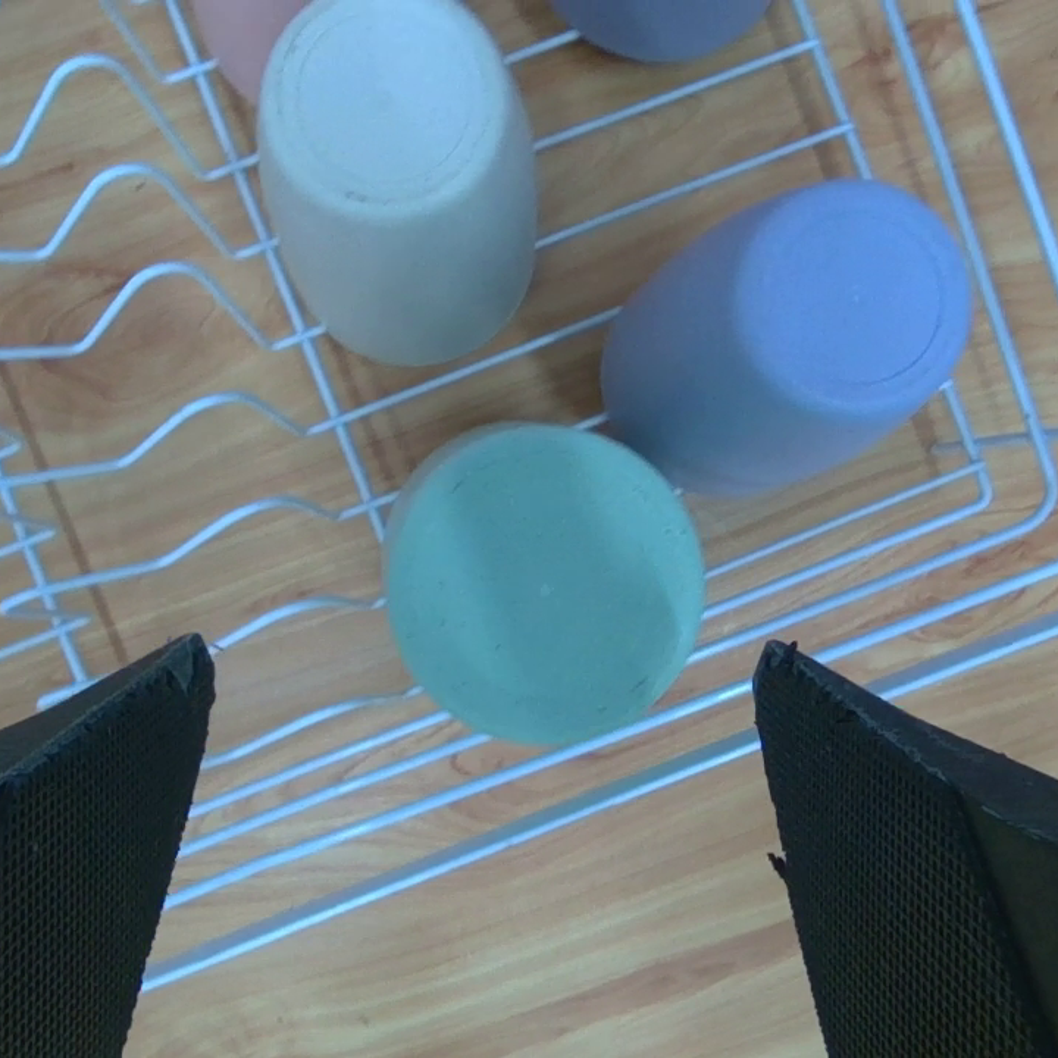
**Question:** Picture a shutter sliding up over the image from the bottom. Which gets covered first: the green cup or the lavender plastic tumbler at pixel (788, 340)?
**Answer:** the green cup

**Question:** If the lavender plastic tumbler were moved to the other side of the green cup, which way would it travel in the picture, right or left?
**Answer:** left

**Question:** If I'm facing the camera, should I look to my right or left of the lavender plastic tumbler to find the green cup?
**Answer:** right

